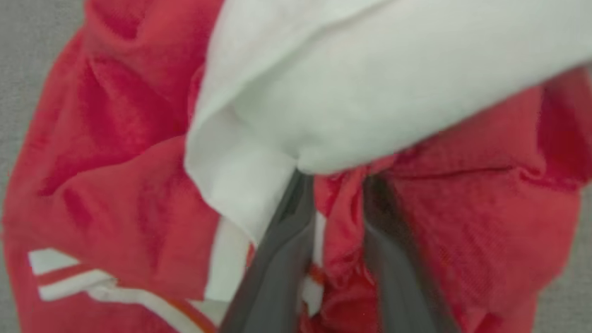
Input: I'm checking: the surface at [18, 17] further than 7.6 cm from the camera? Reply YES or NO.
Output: YES.
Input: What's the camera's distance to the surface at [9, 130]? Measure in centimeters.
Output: 12.0 cm.
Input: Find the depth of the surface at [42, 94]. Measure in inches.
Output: 4.5 in.
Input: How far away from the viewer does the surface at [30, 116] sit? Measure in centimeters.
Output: 12.0 cm.
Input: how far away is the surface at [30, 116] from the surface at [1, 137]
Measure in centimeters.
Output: 1.2 cm.
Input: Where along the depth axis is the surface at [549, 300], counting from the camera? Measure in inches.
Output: 3.4 in.
